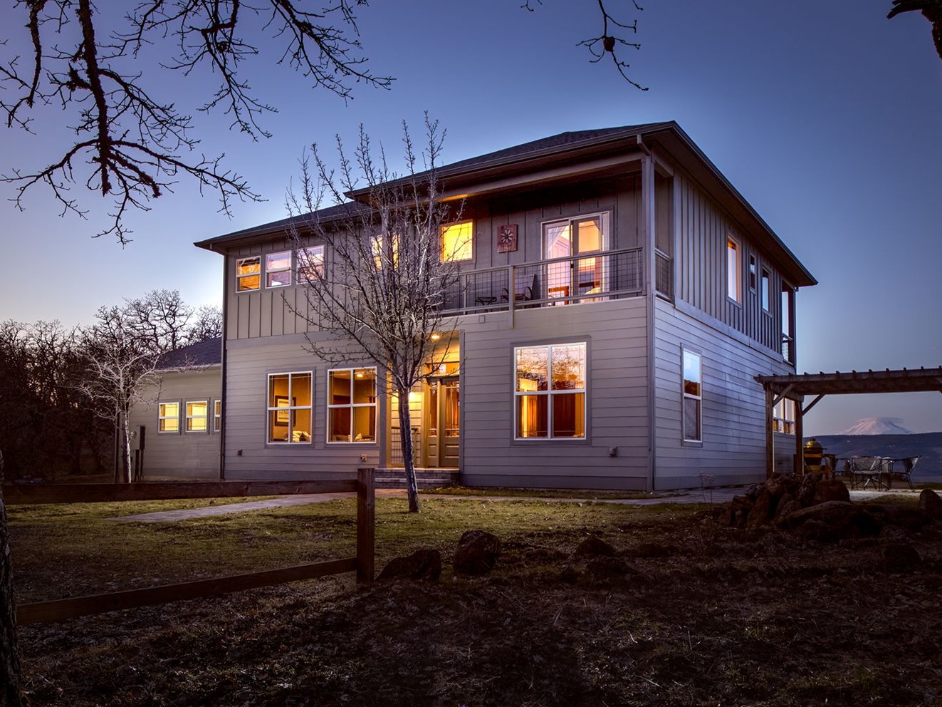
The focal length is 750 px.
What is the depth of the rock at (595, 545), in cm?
609.4
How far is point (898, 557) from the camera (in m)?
5.820
